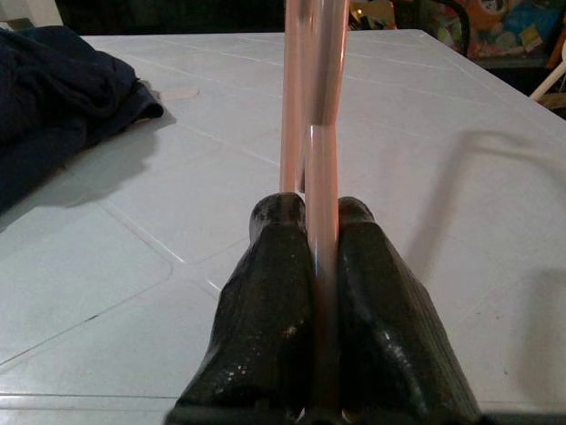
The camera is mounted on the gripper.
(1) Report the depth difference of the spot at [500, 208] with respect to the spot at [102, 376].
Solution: 9.6cm
